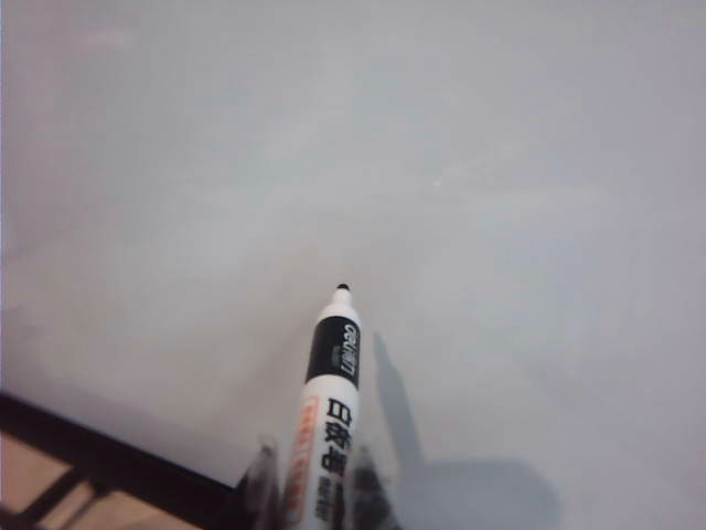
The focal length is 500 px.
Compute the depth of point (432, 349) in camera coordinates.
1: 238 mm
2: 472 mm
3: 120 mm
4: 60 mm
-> 1
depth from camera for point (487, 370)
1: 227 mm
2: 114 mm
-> 1
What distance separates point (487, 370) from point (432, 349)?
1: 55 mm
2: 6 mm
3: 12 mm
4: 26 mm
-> 4
